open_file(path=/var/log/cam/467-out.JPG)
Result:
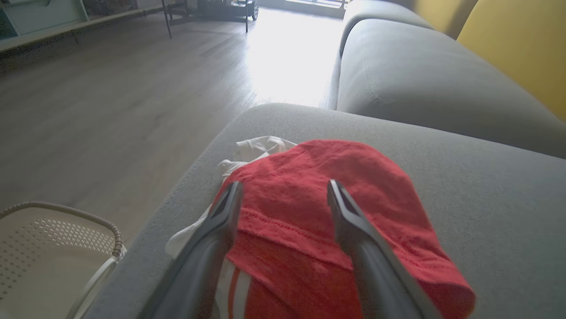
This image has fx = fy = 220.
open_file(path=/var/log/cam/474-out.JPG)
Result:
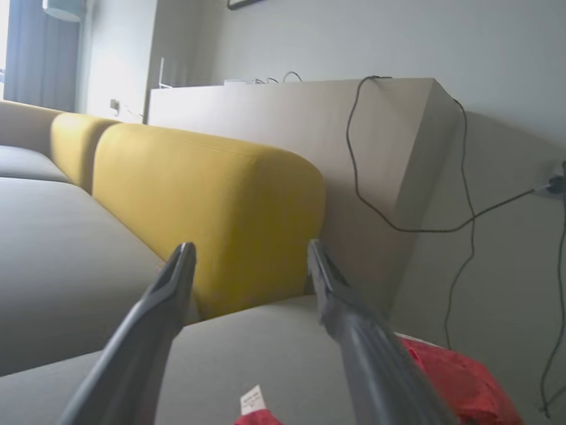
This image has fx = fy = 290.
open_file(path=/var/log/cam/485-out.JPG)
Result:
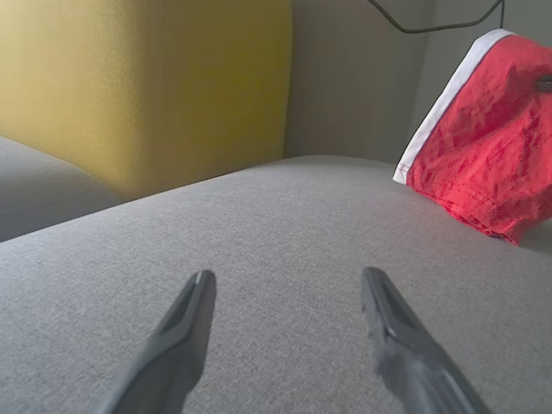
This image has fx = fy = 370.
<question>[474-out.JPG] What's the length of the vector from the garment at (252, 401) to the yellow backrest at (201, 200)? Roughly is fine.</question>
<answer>49 centimetres</answer>
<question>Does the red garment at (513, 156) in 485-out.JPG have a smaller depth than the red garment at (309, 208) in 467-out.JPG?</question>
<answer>no</answer>
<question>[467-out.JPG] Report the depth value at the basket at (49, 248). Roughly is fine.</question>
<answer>51 centimetres</answer>
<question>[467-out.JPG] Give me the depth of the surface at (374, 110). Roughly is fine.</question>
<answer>53 centimetres</answer>
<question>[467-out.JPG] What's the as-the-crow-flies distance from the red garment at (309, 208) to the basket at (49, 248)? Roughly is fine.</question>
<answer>72 centimetres</answer>
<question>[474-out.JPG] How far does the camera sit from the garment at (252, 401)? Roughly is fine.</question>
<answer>28 centimetres</answer>
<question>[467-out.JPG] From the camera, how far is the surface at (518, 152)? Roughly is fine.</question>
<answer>34 centimetres</answer>
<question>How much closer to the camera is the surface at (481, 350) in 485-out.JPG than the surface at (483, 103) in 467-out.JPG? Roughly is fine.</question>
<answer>34 centimetres</answer>
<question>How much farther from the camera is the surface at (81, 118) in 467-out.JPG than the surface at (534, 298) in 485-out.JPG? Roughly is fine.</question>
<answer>69 centimetres</answer>
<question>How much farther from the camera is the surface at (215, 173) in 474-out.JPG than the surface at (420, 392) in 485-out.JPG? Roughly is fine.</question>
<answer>60 centimetres</answer>
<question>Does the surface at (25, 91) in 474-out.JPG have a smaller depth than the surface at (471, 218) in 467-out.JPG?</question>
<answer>no</answer>
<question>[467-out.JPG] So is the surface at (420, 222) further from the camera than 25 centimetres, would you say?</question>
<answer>no</answer>
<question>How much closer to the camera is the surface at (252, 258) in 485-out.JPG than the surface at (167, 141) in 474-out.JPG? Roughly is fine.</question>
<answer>63 centimetres</answer>
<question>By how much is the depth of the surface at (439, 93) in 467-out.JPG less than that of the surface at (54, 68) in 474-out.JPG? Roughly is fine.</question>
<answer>218 centimetres</answer>
